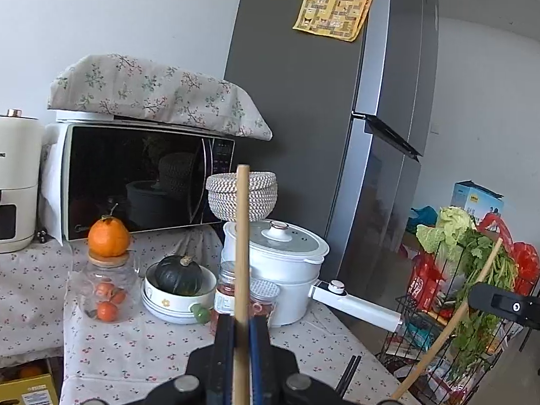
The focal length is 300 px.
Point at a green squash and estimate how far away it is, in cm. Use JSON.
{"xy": [179, 276], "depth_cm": 58.4}
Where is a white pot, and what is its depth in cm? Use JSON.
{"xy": [285, 254], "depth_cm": 56.0}
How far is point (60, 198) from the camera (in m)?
0.541
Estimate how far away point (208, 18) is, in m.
0.879
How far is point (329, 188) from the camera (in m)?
0.815
